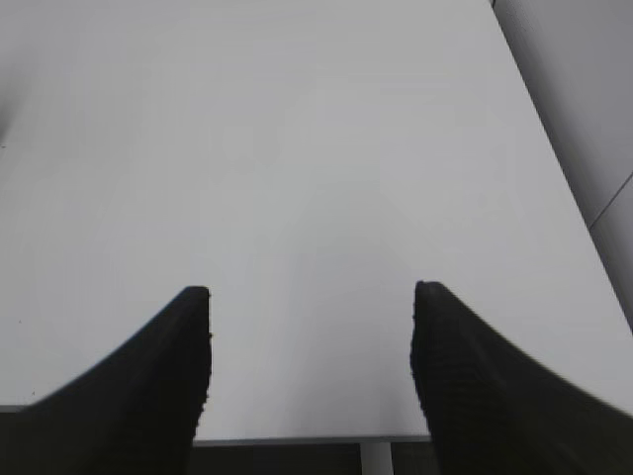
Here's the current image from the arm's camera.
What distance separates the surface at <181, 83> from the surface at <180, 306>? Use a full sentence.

The distance separating the surface at <181, 83> and the surface at <180, 306> is roughly 18.7 in.

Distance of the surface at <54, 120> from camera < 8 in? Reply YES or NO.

NO

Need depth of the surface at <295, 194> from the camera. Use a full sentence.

From where the picture was taken, the surface at <295, 194> is about 17.5 in away.

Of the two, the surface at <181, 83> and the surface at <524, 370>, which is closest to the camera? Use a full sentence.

Weighing the surface at <181, 83> against the surface at <524, 370> for camera distance, the nearer is the surface at <524, 370>.

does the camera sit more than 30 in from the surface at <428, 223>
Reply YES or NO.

NO

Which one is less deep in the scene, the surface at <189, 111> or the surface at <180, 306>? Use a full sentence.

Between the surface at <189, 111> and the surface at <180, 306>, the one that comes first in depth is the surface at <180, 306>.

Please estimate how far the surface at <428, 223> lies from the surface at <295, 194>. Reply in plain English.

Straight-line distance, the surface at <428, 223> to the surface at <295, 194>: 4.8 in.

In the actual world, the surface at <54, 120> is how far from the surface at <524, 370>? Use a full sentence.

The surface at <524, 370> lies at a distance from the surface at <54, 120> of about 20.6 in.

